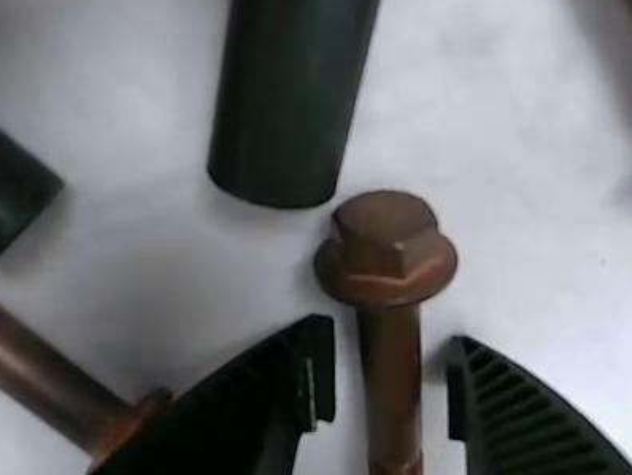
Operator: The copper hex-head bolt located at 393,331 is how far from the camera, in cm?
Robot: 11.1 centimetres.
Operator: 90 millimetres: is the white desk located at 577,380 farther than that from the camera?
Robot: Yes.
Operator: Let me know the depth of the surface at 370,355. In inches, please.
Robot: 4.5 inches.
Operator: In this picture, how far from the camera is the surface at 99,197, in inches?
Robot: 4.5 inches.
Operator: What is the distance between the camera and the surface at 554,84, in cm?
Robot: 10.0 centimetres.
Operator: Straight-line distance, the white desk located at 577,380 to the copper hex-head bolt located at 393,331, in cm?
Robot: 3.6 centimetres.
